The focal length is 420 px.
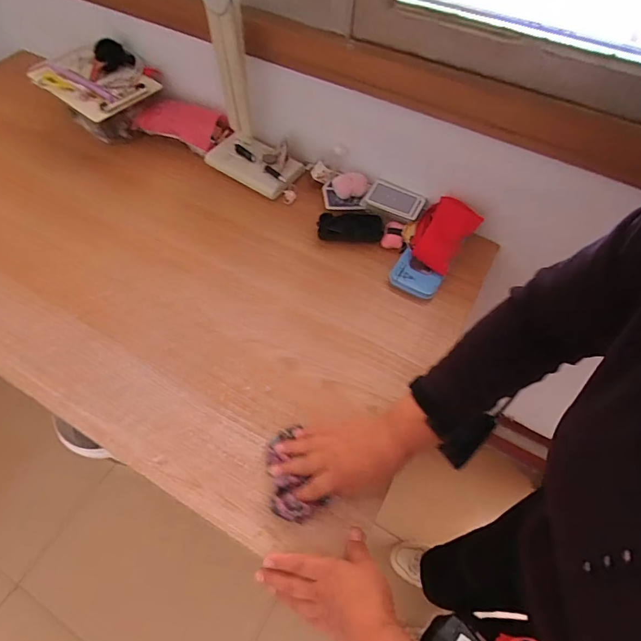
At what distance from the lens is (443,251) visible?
0.667m

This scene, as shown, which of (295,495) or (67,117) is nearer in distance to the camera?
(295,495)

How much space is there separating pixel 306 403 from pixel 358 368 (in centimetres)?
9.1

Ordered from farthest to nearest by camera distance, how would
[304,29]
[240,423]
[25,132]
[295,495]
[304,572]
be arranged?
[25,132] > [304,29] > [240,423] > [295,495] > [304,572]

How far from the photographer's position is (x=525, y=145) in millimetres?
593

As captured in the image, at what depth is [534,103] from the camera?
1.832 feet

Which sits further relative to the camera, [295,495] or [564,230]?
[564,230]

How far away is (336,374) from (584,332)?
30.5 centimetres

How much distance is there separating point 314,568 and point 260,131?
0.697 meters

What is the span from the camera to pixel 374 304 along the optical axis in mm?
652

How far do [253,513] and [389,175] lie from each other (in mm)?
581

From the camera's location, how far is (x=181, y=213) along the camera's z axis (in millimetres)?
727

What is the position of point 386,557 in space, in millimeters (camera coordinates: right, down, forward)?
(174, 624, 1107)

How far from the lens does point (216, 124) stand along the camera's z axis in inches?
31.24

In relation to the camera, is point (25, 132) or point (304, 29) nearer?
point (304, 29)

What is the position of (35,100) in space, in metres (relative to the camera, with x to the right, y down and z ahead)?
(-0.603, -0.464, 0.865)

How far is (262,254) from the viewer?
0.696 metres

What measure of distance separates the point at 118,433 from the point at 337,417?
0.284 m

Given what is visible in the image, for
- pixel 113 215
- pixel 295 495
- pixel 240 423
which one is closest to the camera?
pixel 295 495

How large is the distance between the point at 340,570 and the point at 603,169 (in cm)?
61.2

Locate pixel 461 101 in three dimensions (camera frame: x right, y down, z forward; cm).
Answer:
(20.0, -31.2, 59.4)

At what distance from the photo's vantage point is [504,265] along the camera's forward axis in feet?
2.392

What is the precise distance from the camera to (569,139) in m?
0.572
